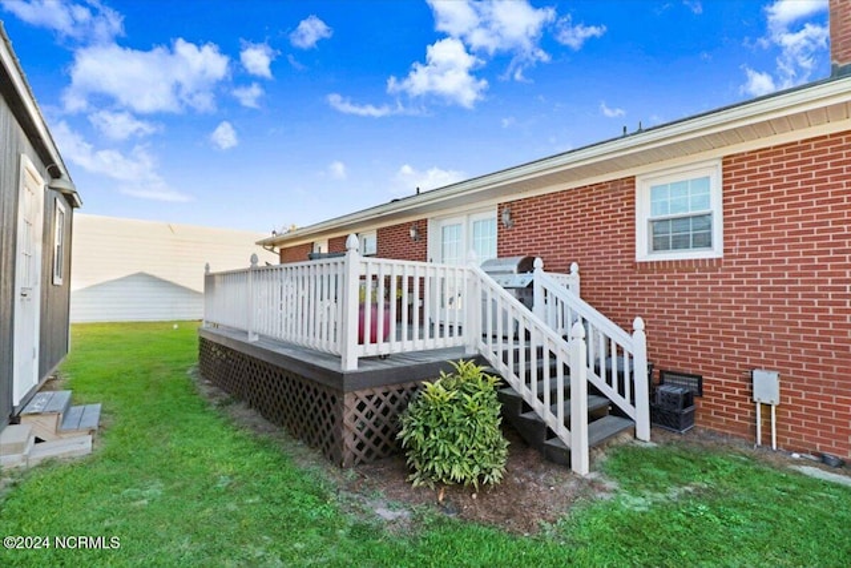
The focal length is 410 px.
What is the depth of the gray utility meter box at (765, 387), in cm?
415.4
